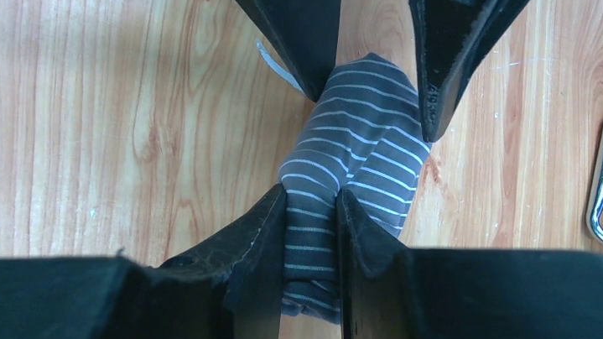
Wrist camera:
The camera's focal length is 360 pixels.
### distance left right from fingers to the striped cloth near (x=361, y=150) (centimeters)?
1.9 cm right

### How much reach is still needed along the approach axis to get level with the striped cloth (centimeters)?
Roughly 1.0 cm

